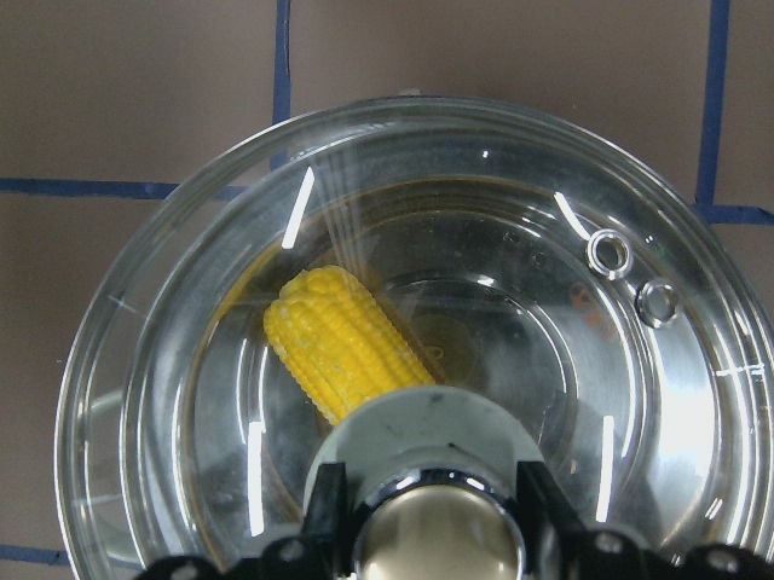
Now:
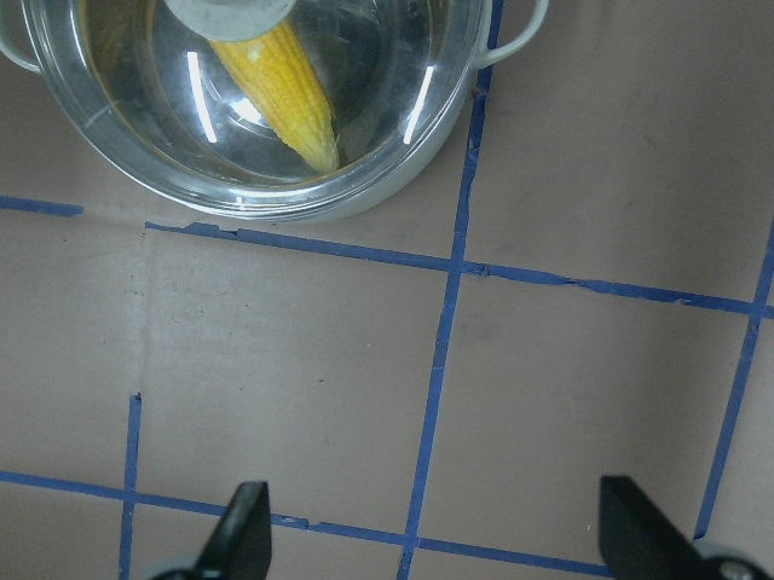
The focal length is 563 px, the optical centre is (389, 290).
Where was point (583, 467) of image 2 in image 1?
out of view
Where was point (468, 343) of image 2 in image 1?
out of view
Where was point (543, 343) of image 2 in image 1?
out of view
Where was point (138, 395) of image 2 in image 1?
out of view
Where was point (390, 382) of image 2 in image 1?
out of view
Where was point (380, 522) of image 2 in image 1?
out of view
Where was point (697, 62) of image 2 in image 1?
out of view
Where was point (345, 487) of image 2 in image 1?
out of view
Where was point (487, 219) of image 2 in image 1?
hidden
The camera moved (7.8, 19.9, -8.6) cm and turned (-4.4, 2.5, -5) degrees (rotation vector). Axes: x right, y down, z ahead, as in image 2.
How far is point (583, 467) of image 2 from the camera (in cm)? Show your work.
In image 1: out of view, so can't triangulate
Estimated depth: about 45.6 cm
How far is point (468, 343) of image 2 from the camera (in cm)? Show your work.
In image 1: out of view, so can't triangulate
Estimated depth: about 44.4 cm
